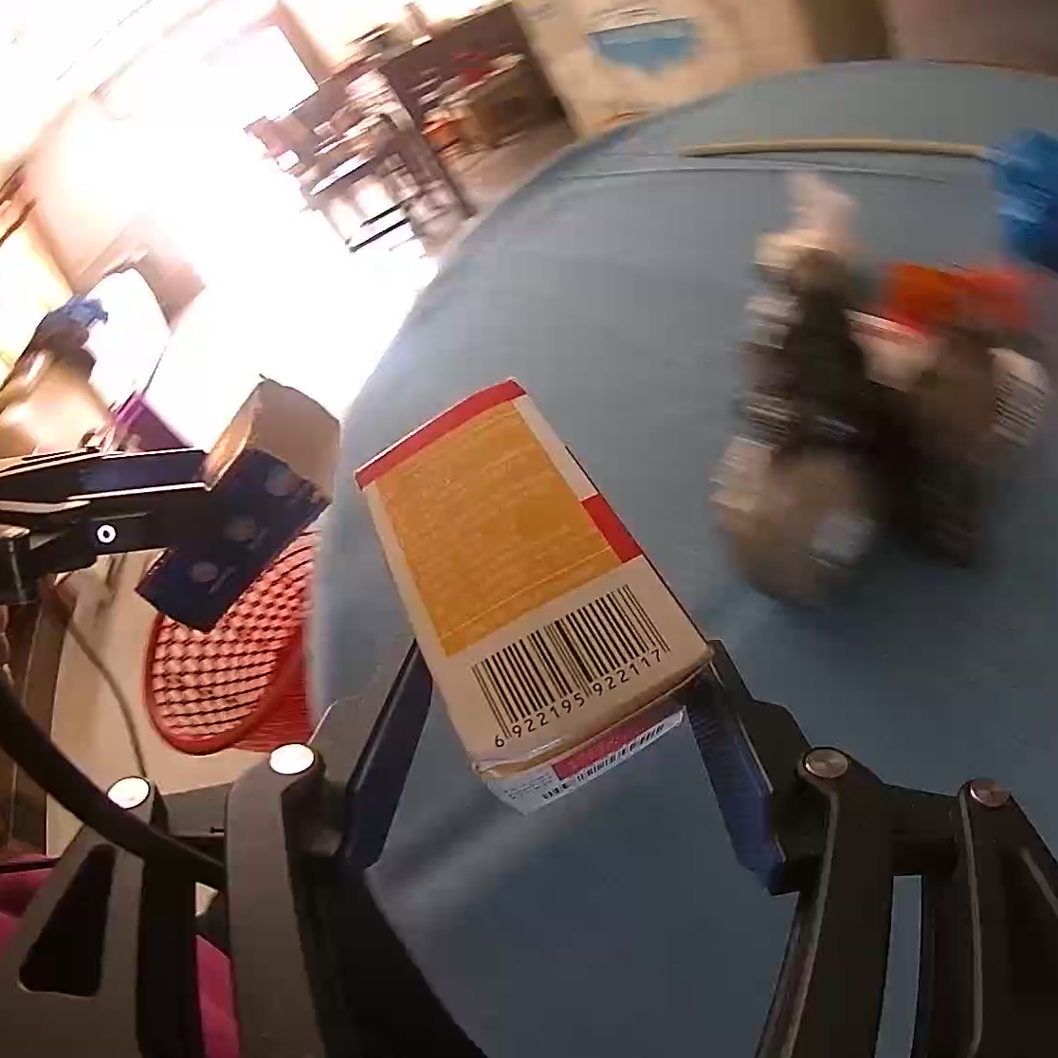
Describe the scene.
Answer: A gripper holds a printed box above a blue surface, with a second gripper at the left holding a dark blue and tan box. A red mesh basket sits at the lower left, and a blurred cluster of mixed items lies on the right. Bright light washes out the upper left of the room, where furniture is visible in the background.
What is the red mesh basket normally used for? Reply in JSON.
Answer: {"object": "red mesh basket", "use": "holding or storing items"}
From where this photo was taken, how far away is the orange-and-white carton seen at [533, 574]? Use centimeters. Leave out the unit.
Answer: 10.5
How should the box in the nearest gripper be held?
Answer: Grip it gently by its opposite sides so the cardboard isn't crushed.
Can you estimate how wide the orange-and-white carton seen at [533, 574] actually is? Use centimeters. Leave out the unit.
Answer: 4.4
